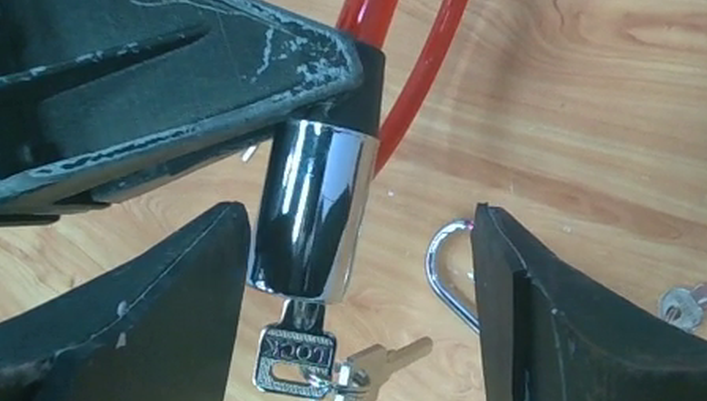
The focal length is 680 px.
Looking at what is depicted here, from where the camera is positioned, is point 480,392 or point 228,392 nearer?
point 480,392

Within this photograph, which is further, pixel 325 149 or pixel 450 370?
pixel 450 370

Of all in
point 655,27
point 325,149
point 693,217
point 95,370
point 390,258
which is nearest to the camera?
point 95,370

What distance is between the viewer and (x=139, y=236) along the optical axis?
500 millimetres

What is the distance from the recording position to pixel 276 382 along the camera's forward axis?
0.163 meters

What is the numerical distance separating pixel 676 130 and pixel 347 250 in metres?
0.227

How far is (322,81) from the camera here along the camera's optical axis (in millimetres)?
147

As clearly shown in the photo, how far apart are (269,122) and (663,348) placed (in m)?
0.100

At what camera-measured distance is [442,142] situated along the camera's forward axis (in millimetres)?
381

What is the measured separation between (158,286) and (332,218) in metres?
0.058

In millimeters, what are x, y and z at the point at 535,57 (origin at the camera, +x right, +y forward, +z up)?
(99, 360, 78)

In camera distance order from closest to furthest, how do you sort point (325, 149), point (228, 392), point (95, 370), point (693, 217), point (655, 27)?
point (95, 370) → point (325, 149) → point (693, 217) → point (655, 27) → point (228, 392)

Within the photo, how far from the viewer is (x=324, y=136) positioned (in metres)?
0.149

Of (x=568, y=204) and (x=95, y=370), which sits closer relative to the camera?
(x=95, y=370)

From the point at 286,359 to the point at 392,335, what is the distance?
0.223 metres

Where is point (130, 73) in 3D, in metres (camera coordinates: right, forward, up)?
(-0.049, 0.149, 0.028)

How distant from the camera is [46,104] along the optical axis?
150 mm

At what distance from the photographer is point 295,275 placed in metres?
0.151

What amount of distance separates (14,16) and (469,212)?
26.0 cm

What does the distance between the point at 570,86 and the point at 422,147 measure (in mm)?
89

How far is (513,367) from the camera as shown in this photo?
10.0 cm

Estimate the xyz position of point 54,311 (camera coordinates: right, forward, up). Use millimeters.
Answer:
(-39, 92, -14)

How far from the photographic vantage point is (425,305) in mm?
369
